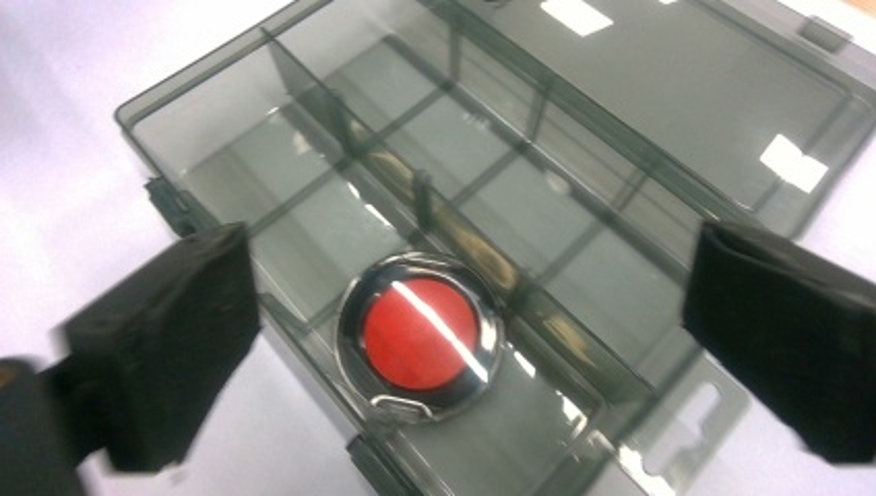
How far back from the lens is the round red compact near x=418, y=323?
161 mm
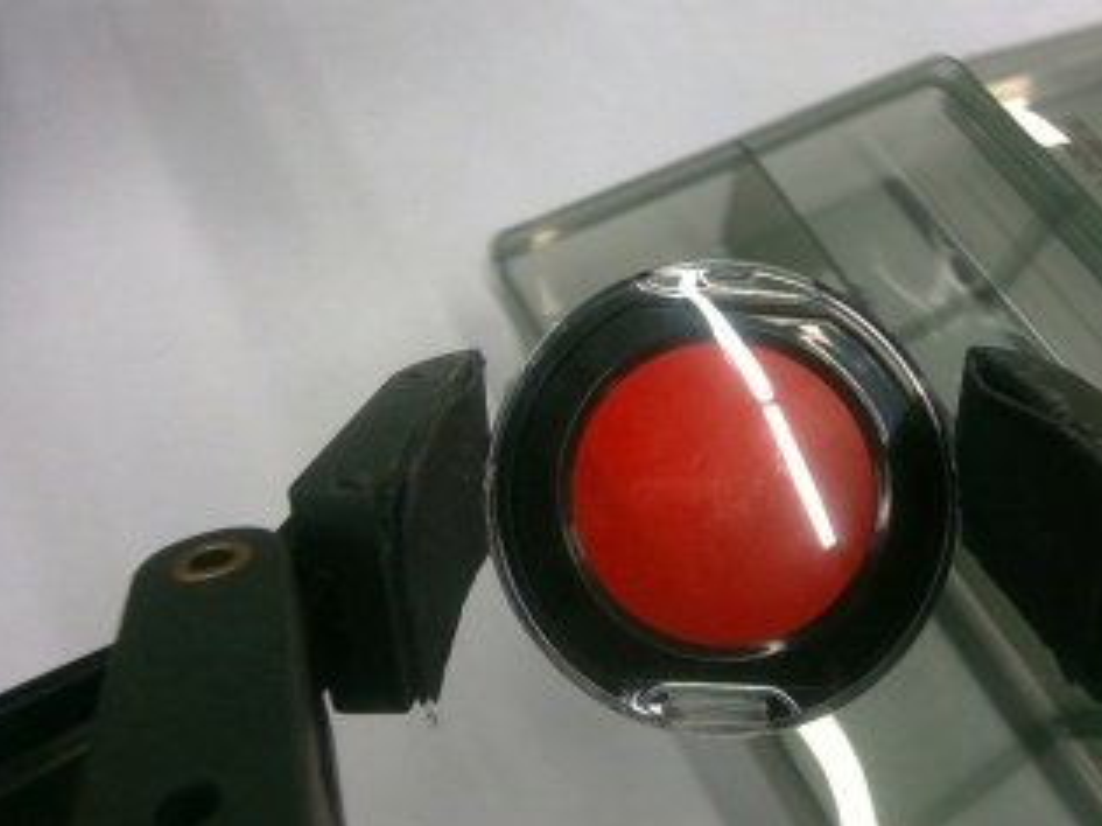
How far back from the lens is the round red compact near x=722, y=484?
86 mm
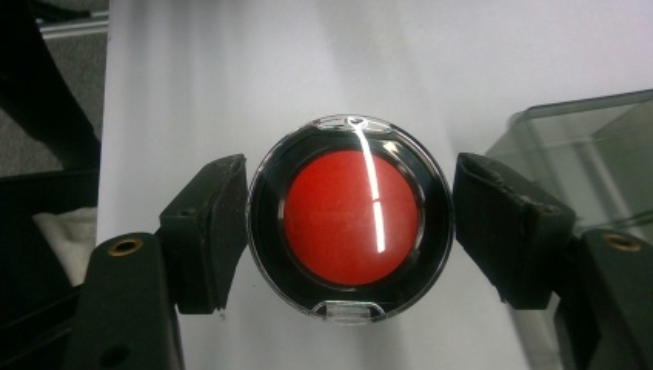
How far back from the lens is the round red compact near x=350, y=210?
86 mm
